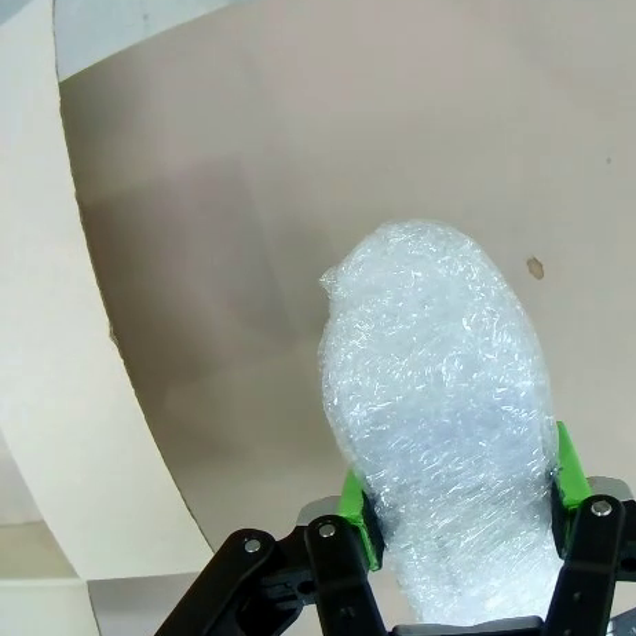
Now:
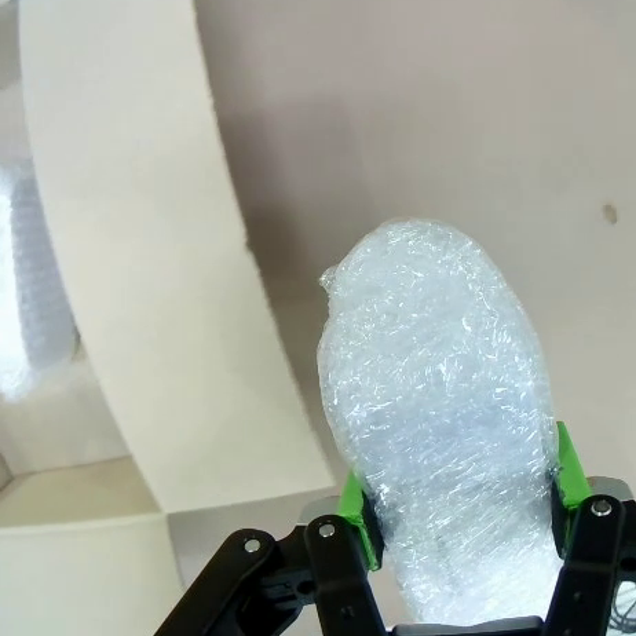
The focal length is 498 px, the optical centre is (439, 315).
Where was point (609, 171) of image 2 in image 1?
[532, 218]
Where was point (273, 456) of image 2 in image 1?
[160, 537]
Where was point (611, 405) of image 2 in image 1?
hidden
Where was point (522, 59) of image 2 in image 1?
[426, 101]
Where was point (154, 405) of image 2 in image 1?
[54, 481]
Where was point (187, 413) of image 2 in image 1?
[81, 491]
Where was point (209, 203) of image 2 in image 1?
[75, 290]
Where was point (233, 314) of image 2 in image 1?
[105, 400]
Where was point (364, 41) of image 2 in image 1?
[256, 98]
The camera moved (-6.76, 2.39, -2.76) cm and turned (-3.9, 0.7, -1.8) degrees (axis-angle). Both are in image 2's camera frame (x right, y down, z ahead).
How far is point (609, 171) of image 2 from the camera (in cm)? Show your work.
In image 1: (532, 218)
Lens distortion: too large to triangulate
Estimated depth ≈ 35.5 cm
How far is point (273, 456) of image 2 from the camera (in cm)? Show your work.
In image 1: (160, 537)
Lens distortion: too large to triangulate
Estimated depth ≈ 25.8 cm
